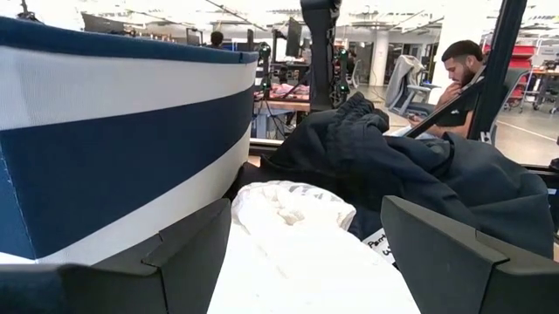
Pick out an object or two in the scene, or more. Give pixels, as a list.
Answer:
- person (458,71)

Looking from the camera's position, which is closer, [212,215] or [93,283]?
[93,283]

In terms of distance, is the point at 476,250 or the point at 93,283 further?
the point at 476,250

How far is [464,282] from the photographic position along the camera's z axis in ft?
0.214

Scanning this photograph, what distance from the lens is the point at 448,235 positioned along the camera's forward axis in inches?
2.75

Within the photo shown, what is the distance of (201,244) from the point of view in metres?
0.077

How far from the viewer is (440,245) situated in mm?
73

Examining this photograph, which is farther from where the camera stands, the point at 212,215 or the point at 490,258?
the point at 212,215

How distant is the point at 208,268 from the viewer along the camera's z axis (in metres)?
0.082

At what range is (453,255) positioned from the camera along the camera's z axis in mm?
68

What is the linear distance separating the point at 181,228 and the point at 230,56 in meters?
0.202

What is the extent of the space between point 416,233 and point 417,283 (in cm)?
1.5

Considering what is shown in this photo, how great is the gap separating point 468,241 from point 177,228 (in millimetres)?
74

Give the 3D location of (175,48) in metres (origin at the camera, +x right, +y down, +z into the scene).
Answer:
(-0.068, -0.071, 0.180)

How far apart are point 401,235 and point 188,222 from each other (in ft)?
0.223

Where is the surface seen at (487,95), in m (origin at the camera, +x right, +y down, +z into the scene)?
(0.474, -0.147, 0.644)

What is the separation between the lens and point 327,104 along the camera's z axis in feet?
2.229

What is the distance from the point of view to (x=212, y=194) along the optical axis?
29.3 centimetres
